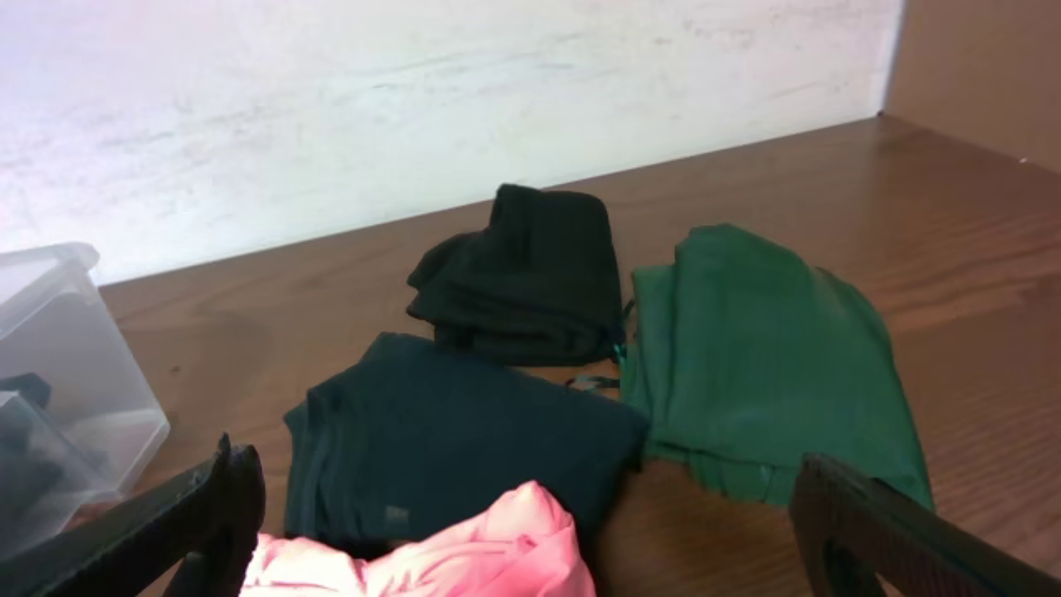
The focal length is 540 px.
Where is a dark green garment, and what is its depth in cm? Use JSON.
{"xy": [760, 378], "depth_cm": 26.2}
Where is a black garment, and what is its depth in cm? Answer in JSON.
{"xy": [518, 299], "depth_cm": 34.4}
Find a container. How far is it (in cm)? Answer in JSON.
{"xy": [83, 420], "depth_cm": 32.7}
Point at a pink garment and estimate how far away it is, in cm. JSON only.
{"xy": [503, 554], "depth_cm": 20.6}
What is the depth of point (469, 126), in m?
0.584
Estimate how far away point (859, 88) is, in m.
0.633
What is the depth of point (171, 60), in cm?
50.7
